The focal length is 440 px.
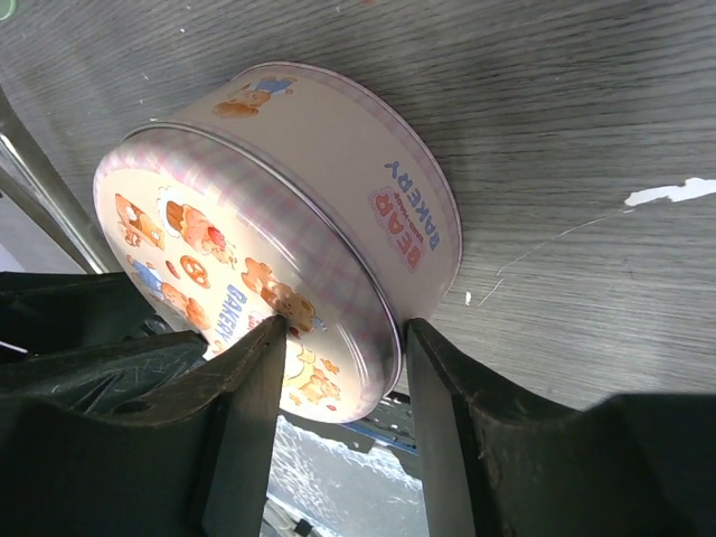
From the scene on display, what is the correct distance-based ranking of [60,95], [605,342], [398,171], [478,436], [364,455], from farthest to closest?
[364,455], [60,95], [605,342], [398,171], [478,436]

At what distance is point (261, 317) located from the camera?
153mm

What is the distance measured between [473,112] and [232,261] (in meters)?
0.088

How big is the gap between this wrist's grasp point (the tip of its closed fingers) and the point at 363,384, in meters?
0.020

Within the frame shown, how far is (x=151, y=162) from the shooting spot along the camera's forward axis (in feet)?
0.417

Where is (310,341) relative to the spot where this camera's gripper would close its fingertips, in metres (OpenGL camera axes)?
(-0.011, -0.004, 0.005)

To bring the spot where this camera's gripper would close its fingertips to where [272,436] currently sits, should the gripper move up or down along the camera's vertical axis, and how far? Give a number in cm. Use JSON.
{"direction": "down", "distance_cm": 2.8}

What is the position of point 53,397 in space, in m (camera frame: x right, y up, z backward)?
(-0.118, -0.049, -0.172)

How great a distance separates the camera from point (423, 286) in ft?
0.493

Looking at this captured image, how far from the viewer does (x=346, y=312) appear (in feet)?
0.415

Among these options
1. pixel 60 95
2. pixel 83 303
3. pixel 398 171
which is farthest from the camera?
pixel 60 95

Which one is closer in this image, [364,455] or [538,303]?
[538,303]

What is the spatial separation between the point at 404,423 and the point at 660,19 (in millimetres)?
269

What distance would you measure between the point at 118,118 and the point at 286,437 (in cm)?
36.4

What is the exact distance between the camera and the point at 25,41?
0.249m

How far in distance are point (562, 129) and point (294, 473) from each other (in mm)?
563

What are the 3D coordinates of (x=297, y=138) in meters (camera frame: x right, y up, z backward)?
(-0.016, 0.040, -0.130)

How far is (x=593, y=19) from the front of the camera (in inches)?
4.14

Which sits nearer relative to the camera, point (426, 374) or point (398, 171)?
point (426, 374)

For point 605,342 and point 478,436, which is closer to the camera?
point 478,436

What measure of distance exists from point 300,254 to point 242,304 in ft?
0.147

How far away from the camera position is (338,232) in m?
0.124

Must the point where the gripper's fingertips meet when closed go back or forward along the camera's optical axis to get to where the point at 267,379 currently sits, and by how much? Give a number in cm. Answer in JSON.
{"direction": "back", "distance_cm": 3.6}

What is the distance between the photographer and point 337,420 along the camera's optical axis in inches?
6.86

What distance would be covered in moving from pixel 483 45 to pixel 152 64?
157 millimetres

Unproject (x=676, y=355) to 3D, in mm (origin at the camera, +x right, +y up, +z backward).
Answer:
(115, -29, -154)

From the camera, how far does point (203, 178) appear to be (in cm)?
12.0
